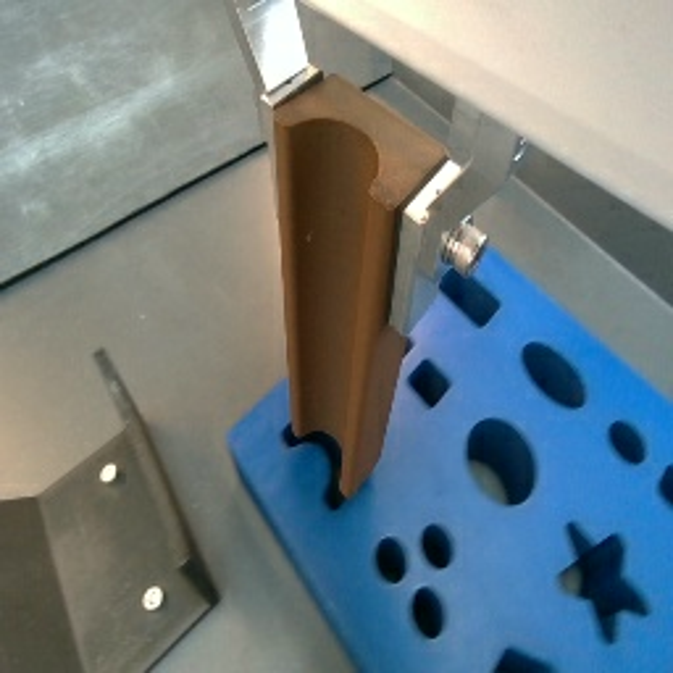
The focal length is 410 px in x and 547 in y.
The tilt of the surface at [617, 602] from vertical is 3 deg.
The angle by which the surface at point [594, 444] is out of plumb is 90 deg.
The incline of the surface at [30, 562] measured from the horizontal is 47 deg.
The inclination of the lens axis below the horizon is 54 deg.
